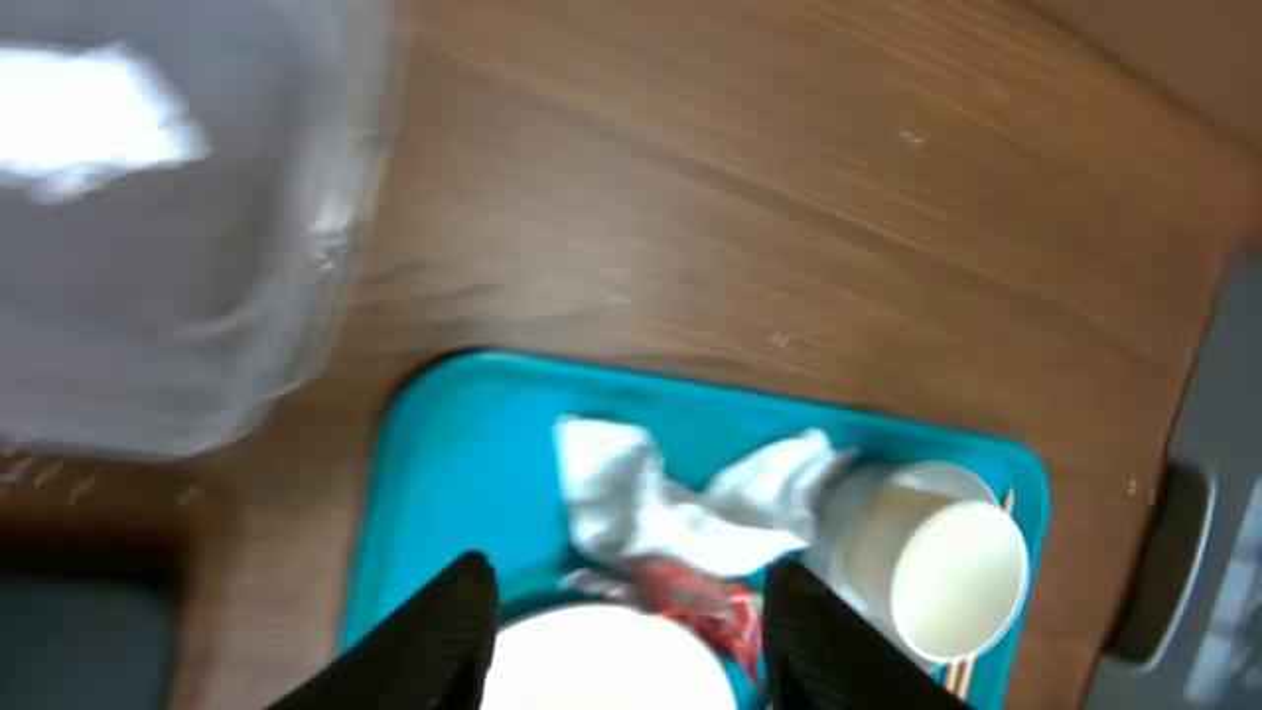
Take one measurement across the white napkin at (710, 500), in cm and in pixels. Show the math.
True size ~ 13.6 cm
Endpoints: (563, 492), (813, 506)
Size in pixels = sqrt((813 - 563)**2 + (506 - 492)**2) = 250 px
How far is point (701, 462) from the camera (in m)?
0.345
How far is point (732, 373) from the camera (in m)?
0.347
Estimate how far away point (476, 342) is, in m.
0.300
